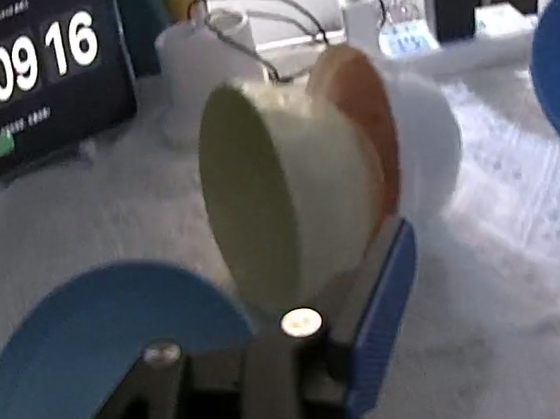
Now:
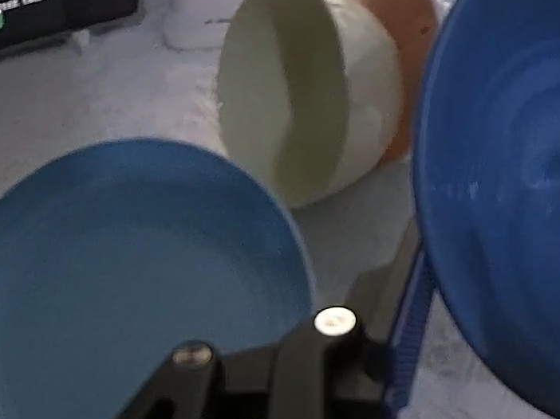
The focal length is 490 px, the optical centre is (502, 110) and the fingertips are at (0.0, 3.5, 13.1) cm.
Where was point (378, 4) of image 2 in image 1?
[339, 89]
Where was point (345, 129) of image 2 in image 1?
[297, 240]
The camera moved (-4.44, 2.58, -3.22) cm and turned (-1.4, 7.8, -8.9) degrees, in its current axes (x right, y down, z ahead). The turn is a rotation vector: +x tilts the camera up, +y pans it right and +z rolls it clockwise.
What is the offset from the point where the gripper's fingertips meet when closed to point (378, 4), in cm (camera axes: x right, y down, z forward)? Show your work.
Match in image 1: (339, 89)
Lens distortion: small
Without the rotation = (339, 89) rotated by (1.4, -7.8, 8.9) degrees = (267, 44)
Disparity in x = 267 − 378 = -111 px
Pixels from centre = 267 − 502 = -235 px
Depth = (focal length × move right − pixels from centre × move ahead) ÷ disparity = (490 × (-4.44) − (-235) × (-3.22)) ÷ (-111) = (-2175.6 − 756.7) ÷ (-111) = -2932.3 ÷ (-111) = 26.4 cm
Right of the camera ≈ -7.0 cm
Down from the camera ≈ -6.0 cm
Offset = (right, down, depth) − fingertips = (-7.0, -6.0, 26.4) − (0.0, 3.5, 13.1) = (-7.0, -9.5, 13.3) cm
Between the fingers? no
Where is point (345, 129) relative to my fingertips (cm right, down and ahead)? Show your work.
Match in image 1: (297, 240)
Lens distortion: too large to triangulate
Depth by eye ≈ 19.8 cm
Right of the camera ≈ -6.6 cm
Down from the camera ≈ 0.8 cm
Offset = (right, down, depth) − fingertips = (-6.6, 0.8, 19.8) − (0.0, 3.5, 13.1) = (-6.6, -2.7, 6.7) cm
Between the fingers? no
